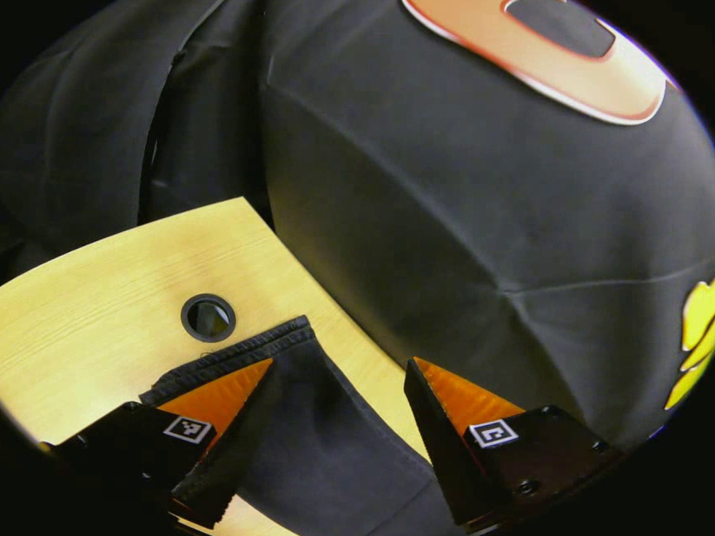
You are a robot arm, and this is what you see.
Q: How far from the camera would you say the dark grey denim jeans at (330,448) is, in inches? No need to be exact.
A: approx. 8 inches
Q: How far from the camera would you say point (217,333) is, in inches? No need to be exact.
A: approx. 9 inches
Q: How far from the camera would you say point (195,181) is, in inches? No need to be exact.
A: approx. 17 inches
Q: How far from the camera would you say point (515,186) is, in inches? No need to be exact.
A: approx. 7 inches
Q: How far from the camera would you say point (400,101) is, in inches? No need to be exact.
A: approx. 8 inches
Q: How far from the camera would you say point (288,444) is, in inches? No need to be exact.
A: approx. 8 inches
